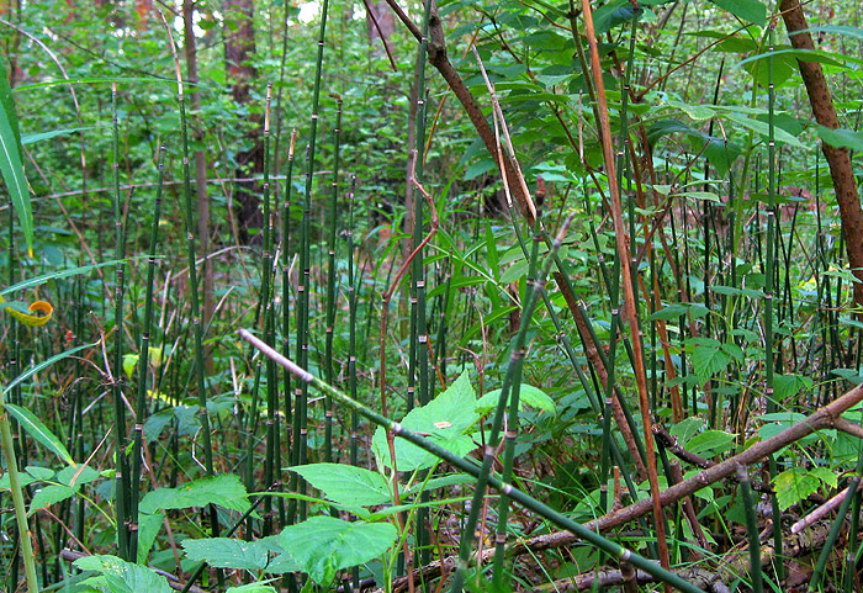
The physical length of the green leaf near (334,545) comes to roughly 0.1 m.
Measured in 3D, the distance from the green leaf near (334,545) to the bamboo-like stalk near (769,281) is 0.6 m.
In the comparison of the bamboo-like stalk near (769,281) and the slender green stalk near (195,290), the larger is the slender green stalk.
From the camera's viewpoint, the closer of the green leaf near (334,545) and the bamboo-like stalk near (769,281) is the green leaf.
